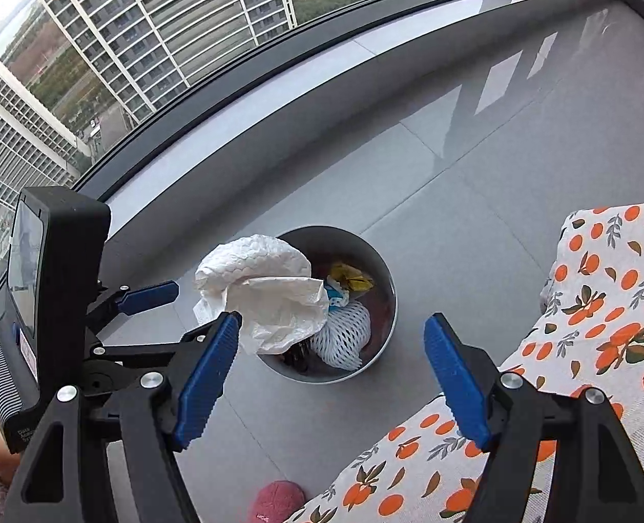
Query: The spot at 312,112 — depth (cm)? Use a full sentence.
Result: The range from the camera to the spot at 312,112 is 74.3 cm.
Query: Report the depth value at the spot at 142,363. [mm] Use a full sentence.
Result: The spot at 142,363 has a depth from the camera of 135 mm.
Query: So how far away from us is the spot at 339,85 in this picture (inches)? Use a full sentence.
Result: Looking through the camera, the spot at 339,85 is about 28.1 in away.
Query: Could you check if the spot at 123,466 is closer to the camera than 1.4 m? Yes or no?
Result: Yes.
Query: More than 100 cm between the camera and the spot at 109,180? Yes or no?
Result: No.
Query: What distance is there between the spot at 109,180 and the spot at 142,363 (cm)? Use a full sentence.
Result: The spot at 109,180 and the spot at 142,363 are 74.0 cm apart.
